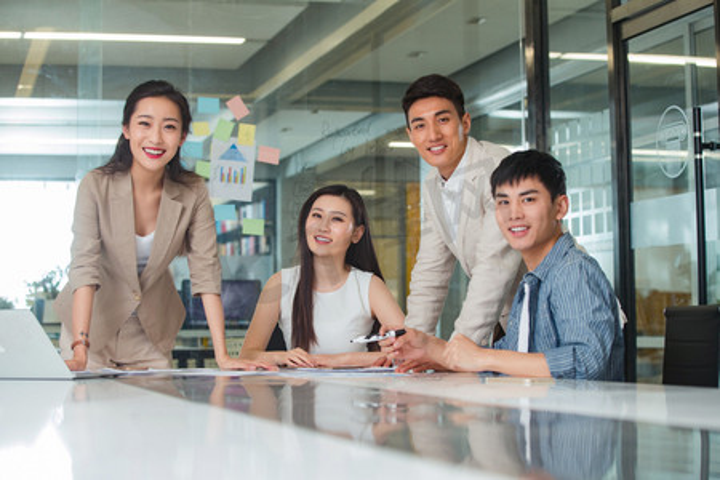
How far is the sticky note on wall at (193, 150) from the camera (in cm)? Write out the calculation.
Edges: (181, 149), (203, 149)
True size ~ 10.2 cm
Apparent size = 203 - 181 = 22 px
Focal length ~ 860 px
Depth = focal length * true size / apparent size = 860 * 10.2 / 22 = 398.7 cm
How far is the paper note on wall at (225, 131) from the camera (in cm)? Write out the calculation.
Edges: (227, 120), (220, 140)
True size ~ 10.2 cm
Apparent size = sqrt((227 - 220)**2 + (140 - 120)**2) = 21 px
Depth = focal length * true size / apparent size = 860 * 10.2 / 21 = 417.7 cm
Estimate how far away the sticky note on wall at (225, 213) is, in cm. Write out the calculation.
Edges: (214, 212), (236, 212)
True size ~ 10.8 cm
Apparent size = 236 - 214 = 22 px
Depth = focal length * true size / apparent size = 860 * 10.8 / 22 = 422.2 cm
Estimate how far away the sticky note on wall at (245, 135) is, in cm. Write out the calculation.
Edges: (246, 123), (246, 145)
True size ~ 10.6 cm
Apparent size = 145 - 123 = 22 px
Depth = focal length * true size / apparent size = 860 * 10.6 / 22 = 414.4 cm
